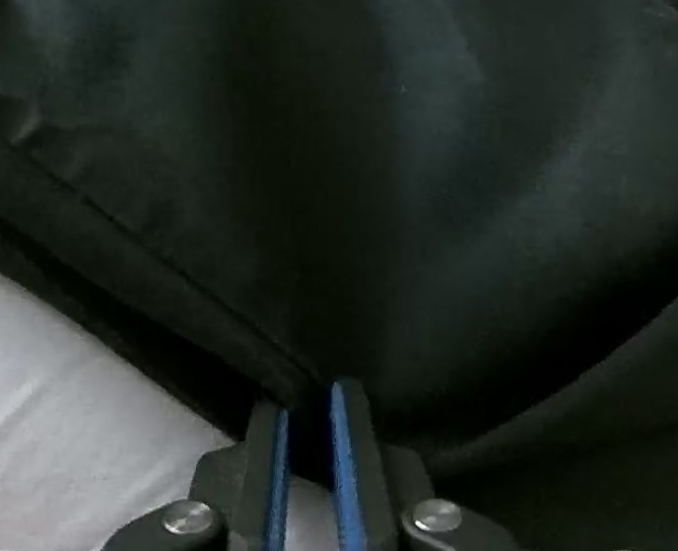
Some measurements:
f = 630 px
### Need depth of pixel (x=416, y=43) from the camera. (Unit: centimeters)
15.7 centimeters

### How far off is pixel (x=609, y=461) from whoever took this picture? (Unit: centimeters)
14.5 centimeters

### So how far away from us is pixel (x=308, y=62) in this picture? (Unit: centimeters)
14.9 centimeters

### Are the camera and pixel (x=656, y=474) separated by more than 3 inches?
yep

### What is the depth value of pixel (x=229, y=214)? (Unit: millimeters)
132 millimeters

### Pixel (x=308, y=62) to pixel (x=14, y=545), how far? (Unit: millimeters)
139 millimeters

